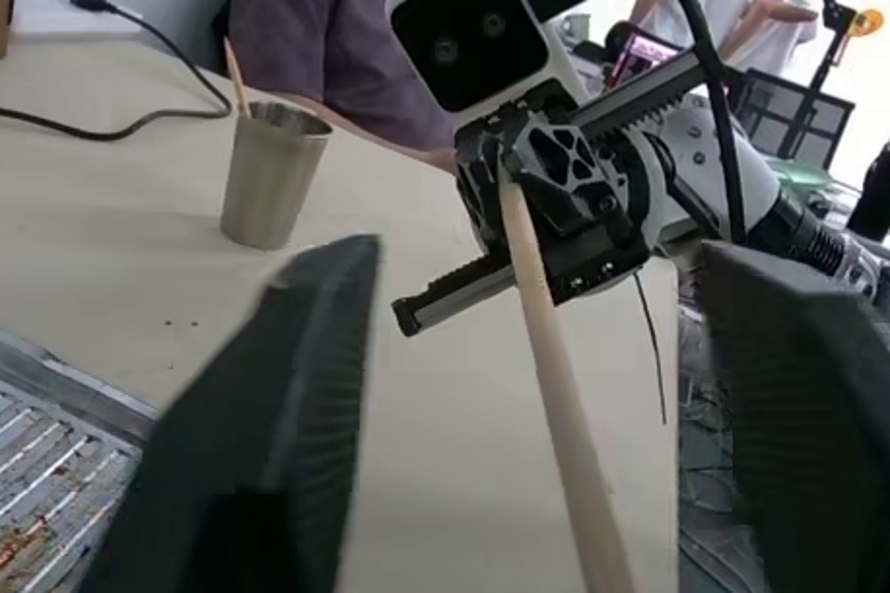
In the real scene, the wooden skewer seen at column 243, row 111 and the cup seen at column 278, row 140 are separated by 0.030 m, point to point.
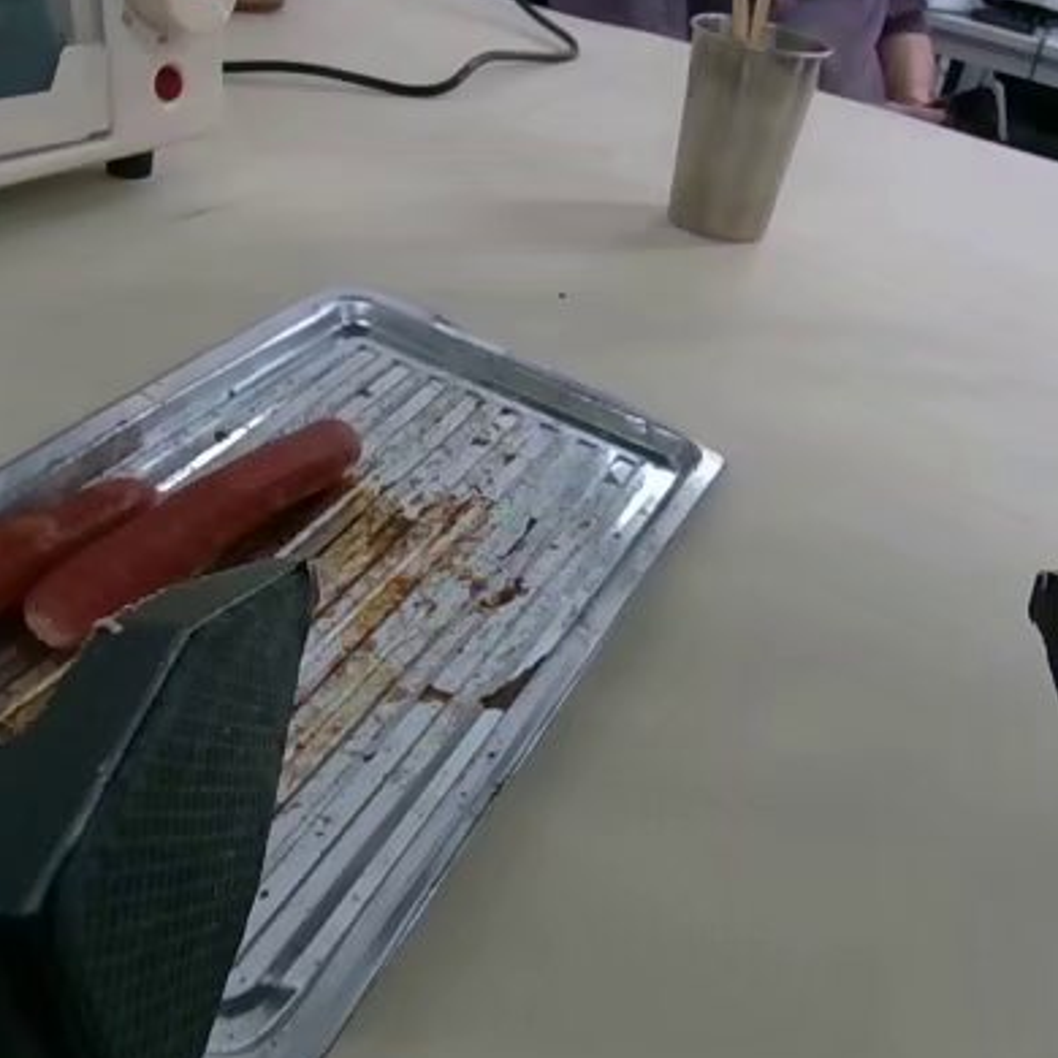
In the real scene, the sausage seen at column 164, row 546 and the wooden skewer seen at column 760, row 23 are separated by 0.357 m, point to point.
